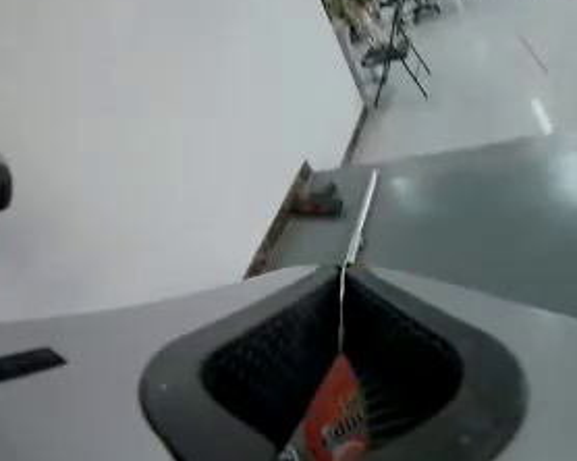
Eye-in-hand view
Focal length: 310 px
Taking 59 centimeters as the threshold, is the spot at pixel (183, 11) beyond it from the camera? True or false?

True

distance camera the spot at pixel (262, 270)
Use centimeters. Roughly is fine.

135 centimeters

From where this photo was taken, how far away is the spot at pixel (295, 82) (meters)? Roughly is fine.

1.55 meters

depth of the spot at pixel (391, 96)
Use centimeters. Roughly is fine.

240 centimeters

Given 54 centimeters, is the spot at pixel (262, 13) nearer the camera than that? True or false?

False

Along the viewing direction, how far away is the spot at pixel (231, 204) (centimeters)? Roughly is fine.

122 centimeters

